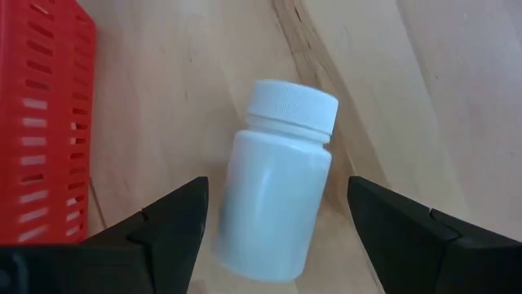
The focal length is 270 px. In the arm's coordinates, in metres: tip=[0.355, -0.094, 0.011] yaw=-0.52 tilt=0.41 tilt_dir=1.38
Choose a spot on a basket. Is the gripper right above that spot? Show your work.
Basket: at (47, 28)
Where the gripper would land: (286, 190)
Gap right in the image ≈ -0.091 m
Gap up in the image ≈ 0.063 m
Image right, in the arm's axes = (cos(yaw), sin(yaw)) = (cos(-0.52), sin(-0.52)) = (0.868, -0.497)
Image up, in the arm's axes = (-sin(yaw), cos(yaw)) = (0.497, 0.868)
Move = gap right × image right + gap up × image up = -0.091 × (0.868, -0.497) + 0.063 × (0.497, 0.868) = (-0.048, 0.100) m
Goal = tip + move = (0.355, -0.094) + (-0.048, 0.100) = (0.307, 0.006) m
Length of the move = √((-0.048)² + 0.100²) = 0.111 m
Lined up (within 0.02 m)? 0.111 ≥ 0.02, so no
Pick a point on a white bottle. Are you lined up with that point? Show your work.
White bottle: at (280, 158)
Where the gripper would land: (286, 190)
Gap right in the image ≈ -0.002 m
Gap up in the image ≈ 0.013 m
Image right, in the arm's axes = (cos(yaw), sin(yaw)) = (cos(-0.52), sin(-0.52)) = (0.868, -0.497)
Image up, in the arm's axes = (-sin(yaw), cos(yaw)) = (0.497, 0.868)
Move = gap right × image right + gap up × image up = -0.002 × (0.868, -0.497) + 0.013 × (0.497, 0.868) = (0.005, 0.012) m
Goal = tip + move = (0.355, -0.094) + (0.005, 0.012) = (0.360, -0.082) m
Length of the move = √(0.005² + 0.012²) = 0.013 m
Lined up (within 0.02 m)? 0.013 < 0.02, so yes
